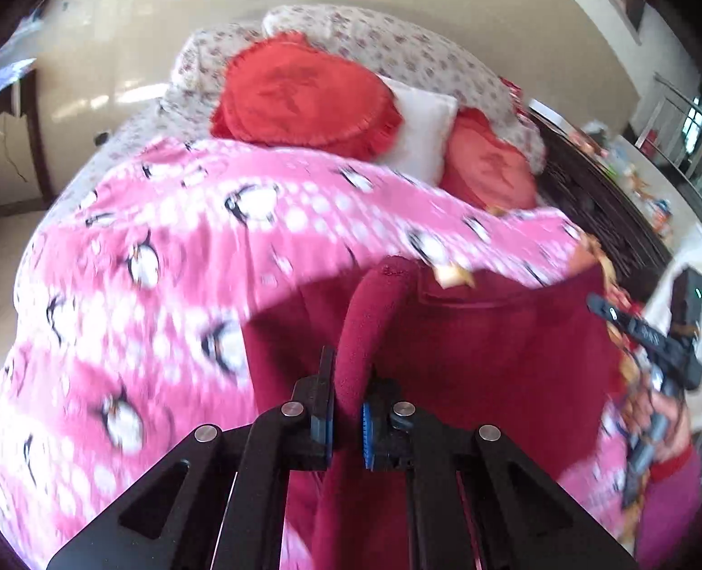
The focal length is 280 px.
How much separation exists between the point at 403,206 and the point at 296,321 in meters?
0.20

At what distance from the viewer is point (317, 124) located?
0.49m

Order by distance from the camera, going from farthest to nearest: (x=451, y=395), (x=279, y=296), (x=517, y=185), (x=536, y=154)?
(x=536, y=154), (x=517, y=185), (x=279, y=296), (x=451, y=395)

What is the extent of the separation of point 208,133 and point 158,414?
1.898ft

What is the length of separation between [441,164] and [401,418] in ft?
2.61

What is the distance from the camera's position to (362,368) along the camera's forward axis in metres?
0.09

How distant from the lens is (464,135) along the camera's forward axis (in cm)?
72.0

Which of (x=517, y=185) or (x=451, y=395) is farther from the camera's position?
(x=517, y=185)

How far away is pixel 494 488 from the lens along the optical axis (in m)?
0.04

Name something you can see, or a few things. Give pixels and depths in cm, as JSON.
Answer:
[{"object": "pink penguin blanket", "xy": [166, 265], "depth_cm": 19.4}, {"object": "maroon garment", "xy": [484, 356], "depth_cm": 16.4}, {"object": "tan neck label", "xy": [452, 276], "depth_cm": 26.3}]

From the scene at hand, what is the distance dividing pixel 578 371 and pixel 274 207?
306mm

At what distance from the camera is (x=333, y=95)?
47.9 centimetres

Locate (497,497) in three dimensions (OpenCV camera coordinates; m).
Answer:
(0.033, 0.047, 0.043)

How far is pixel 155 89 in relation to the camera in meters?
0.66

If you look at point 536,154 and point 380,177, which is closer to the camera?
point 380,177

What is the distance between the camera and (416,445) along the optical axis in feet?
0.20

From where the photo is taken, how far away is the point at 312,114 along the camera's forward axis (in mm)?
482

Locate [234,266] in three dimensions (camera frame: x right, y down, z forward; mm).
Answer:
(-94, -16, 212)
